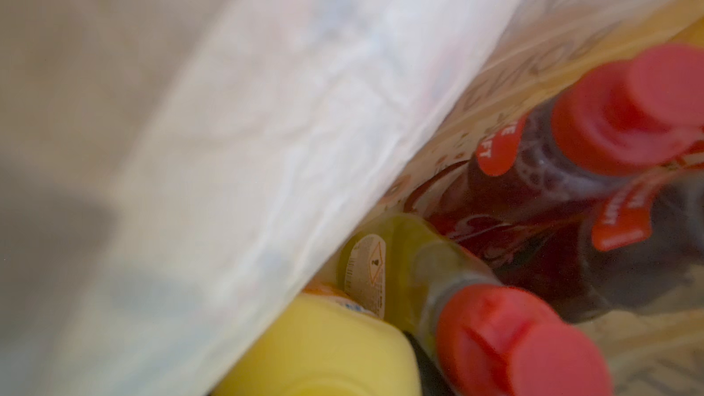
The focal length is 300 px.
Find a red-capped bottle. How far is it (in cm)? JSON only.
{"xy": [627, 119], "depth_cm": 8.3}
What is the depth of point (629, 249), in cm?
10.3
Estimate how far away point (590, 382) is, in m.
0.064
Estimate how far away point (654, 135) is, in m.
0.083
